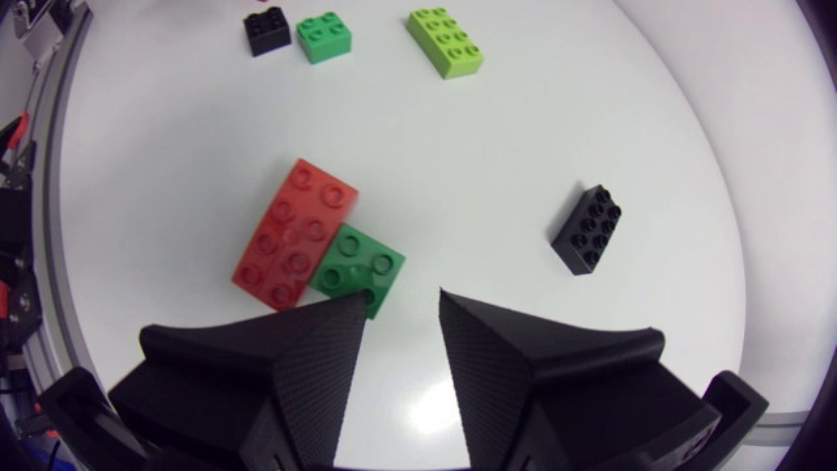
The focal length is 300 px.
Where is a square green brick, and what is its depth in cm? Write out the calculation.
Pixel: (356, 267)
Edge pixels: (325, 254), (388, 288)
Size in the image = sqrt((388 - 325)^2 + (288 - 254)^2) = 72 px
Actual size ≈ 3.0 cm
Distance from the camera = focal length * actual size / size in the image = 300 * 3.0 / 72 = 12.5 cm
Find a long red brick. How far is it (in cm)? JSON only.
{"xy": [294, 234], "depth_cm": 11.8}
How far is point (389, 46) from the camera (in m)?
0.201
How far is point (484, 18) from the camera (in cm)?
23.4
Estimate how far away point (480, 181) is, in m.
0.188
